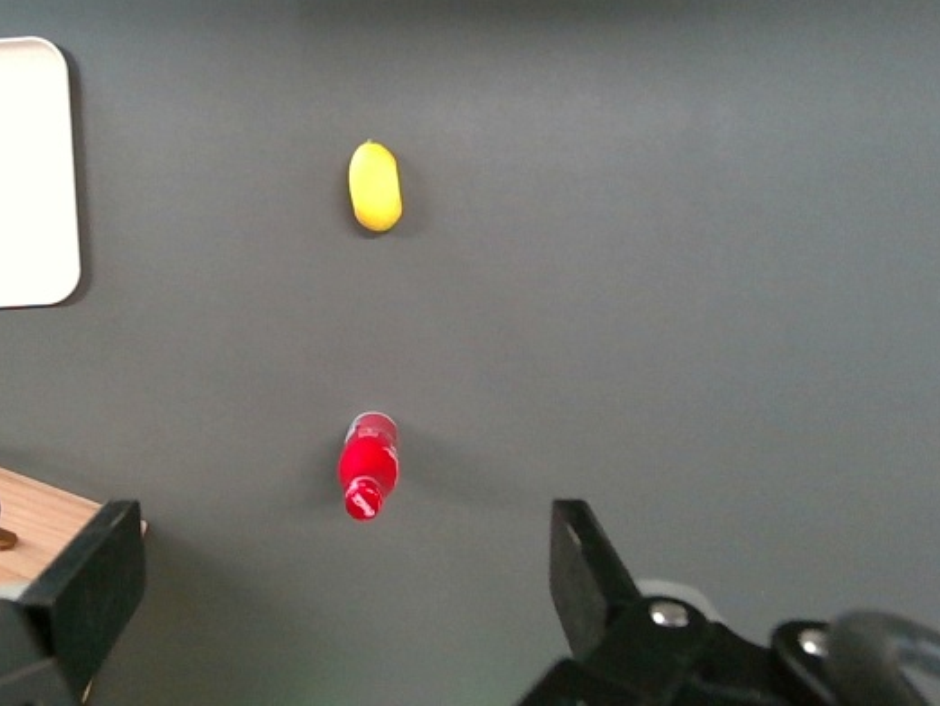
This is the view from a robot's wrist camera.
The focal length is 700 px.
How far to go forward till I'm level with the bottle at x=368, y=461?
(1) 6.3 inches
(2) 23.3 inches
(3) 15.1 inches
(4) 9.7 inches
3

